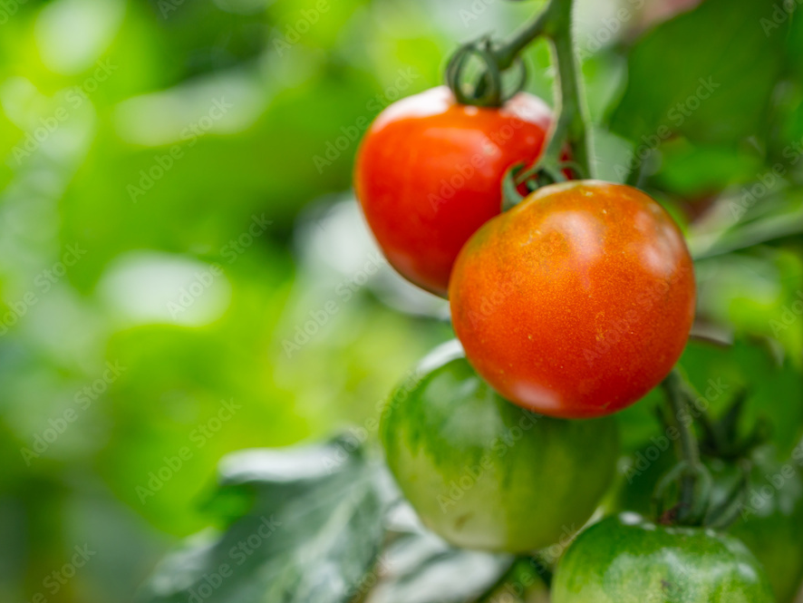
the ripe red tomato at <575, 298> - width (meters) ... 0.039
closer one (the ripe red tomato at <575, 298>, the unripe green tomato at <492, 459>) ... ripe red tomato
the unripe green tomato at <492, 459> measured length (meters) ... 0.043
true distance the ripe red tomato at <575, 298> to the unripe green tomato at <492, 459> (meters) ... 0.044
